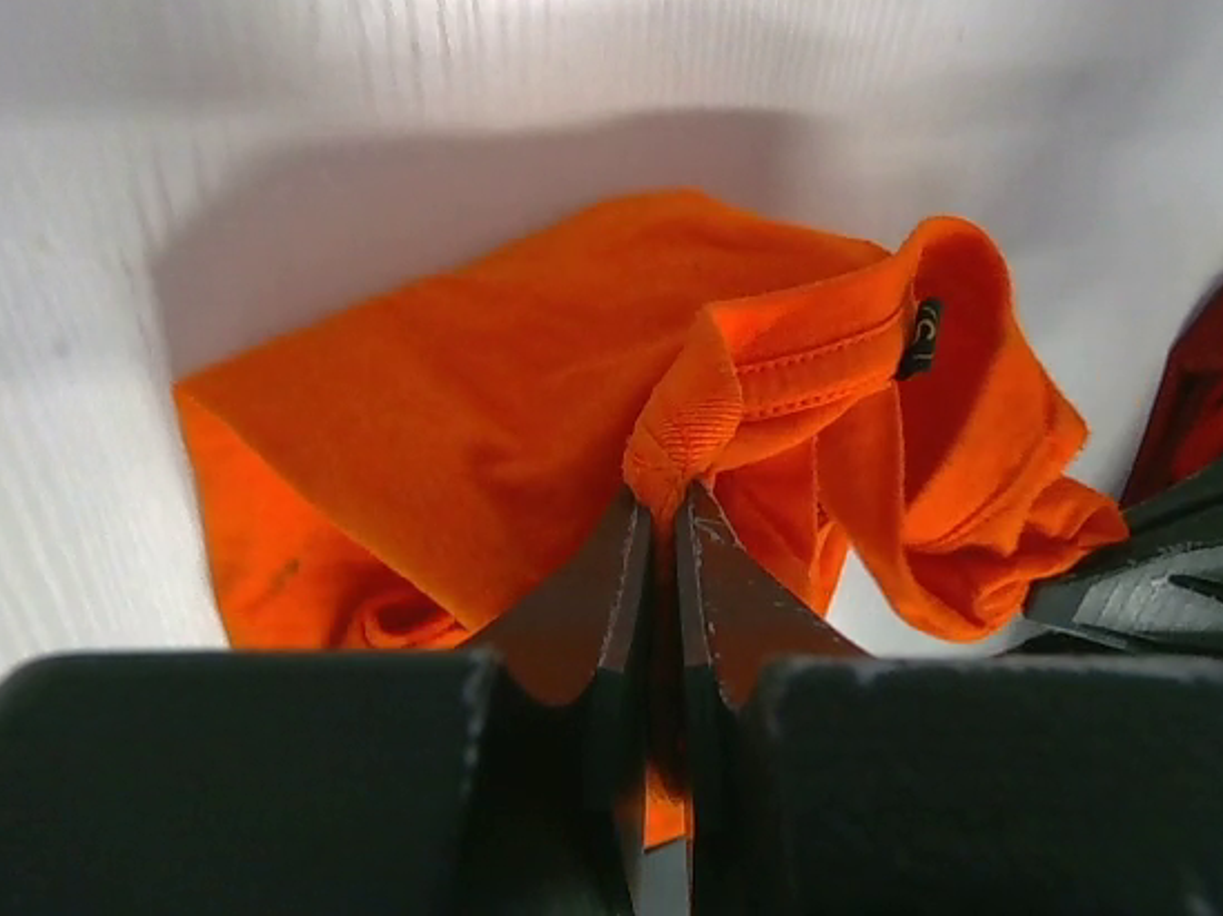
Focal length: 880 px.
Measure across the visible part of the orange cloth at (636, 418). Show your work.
Actual size: about 20.2 cm
Edge pixels: (184, 426), (1075, 411)
Size in the image = sqrt((1075 - 184)^2 + (426 - 411)^2) = 891 px
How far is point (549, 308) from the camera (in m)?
0.200
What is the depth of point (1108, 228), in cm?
33.0
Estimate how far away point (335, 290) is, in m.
0.200
